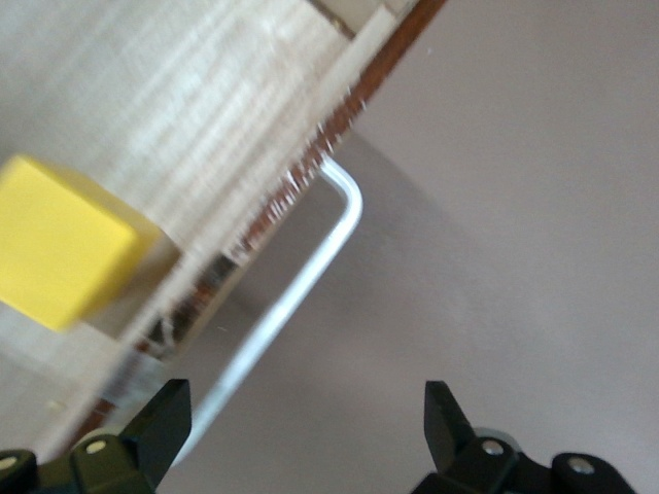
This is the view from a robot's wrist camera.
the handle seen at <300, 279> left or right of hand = left
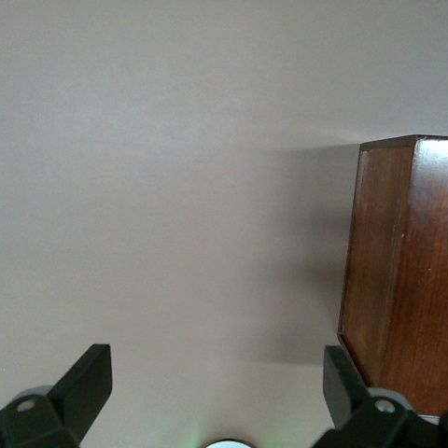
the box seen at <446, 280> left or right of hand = right
